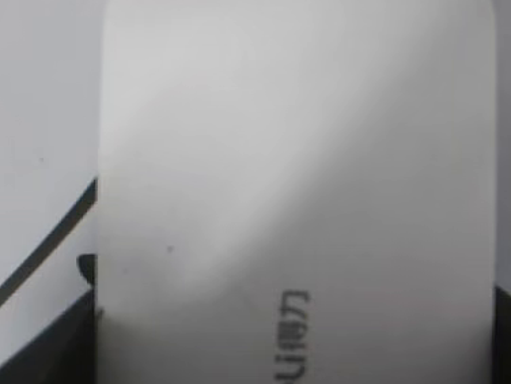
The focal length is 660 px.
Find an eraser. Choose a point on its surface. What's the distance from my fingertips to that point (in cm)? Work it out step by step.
Where the fingertips would meet: pixel (290, 327), depth: about 12.1 cm
Eraser: pixel (294, 226), depth: about 10.0 cm
Ahead = object depth - fingertip depth = 10.0 - 12.1 = -2.1 cm
Right of the fingertips: about 0.1 cm
Down from the fingertips: about -2.0 cm
Total distance = sqrt(ahead^2 + right^2 + down^2) = sqrt((-2.1)^2 + 0.1^2 + (-2.0)^2) = 2.9 cm
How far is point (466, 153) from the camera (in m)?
0.100
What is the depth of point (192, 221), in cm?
10.0
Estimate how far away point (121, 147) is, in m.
0.103
